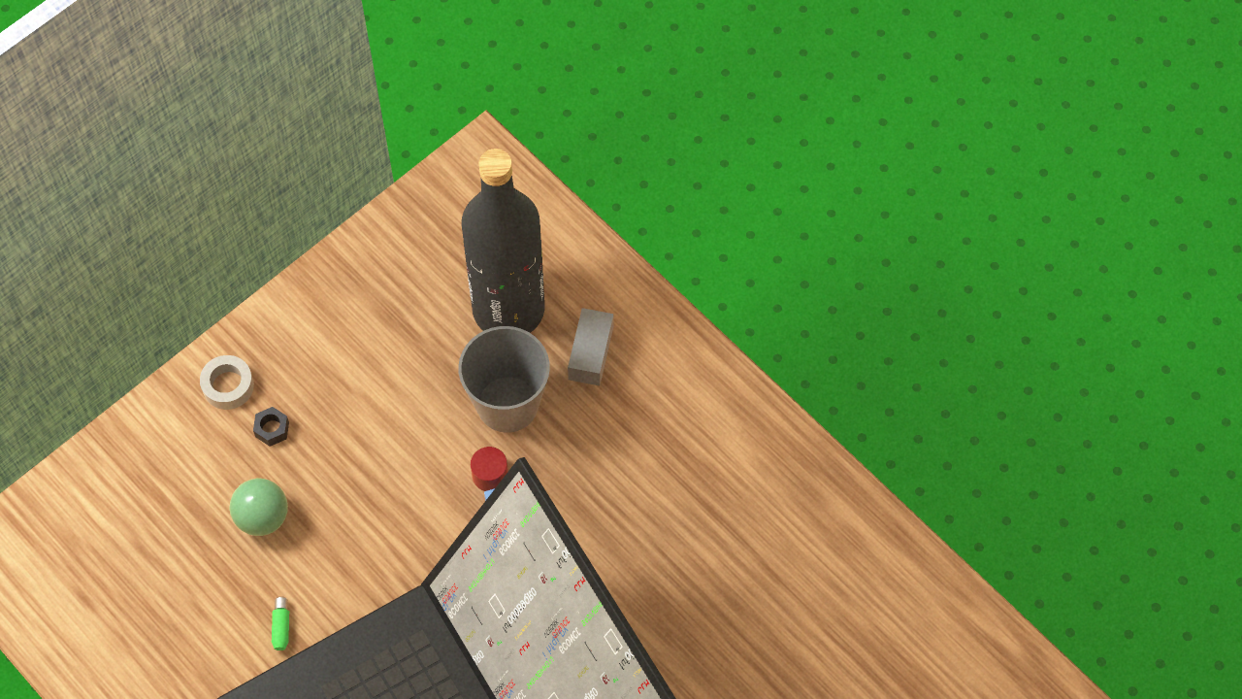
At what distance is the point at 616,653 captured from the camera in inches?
78.12

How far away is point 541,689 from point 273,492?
0.337m

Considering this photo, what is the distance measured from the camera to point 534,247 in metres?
2.152

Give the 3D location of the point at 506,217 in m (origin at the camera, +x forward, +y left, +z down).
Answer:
(2.102, 0.108, -0.124)

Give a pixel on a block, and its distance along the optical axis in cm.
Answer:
(590, 347), 226.3 cm

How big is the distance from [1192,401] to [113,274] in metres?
1.447

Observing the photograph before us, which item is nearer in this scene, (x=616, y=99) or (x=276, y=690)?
(x=276, y=690)

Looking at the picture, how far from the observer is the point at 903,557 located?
7.223 feet

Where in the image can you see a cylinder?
(488, 468)

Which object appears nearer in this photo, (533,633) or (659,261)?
(533,633)

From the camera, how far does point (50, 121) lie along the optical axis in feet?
7.406

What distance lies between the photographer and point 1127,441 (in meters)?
2.997

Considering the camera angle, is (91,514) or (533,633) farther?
(91,514)

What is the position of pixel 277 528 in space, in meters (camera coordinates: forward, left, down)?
(2.190, 0.338, 0.176)

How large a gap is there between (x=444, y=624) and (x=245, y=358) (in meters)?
0.361

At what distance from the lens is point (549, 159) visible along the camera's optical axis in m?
3.176

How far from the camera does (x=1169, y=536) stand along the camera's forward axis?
2940 mm

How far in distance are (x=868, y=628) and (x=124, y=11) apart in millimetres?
958

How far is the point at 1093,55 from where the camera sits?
3255mm
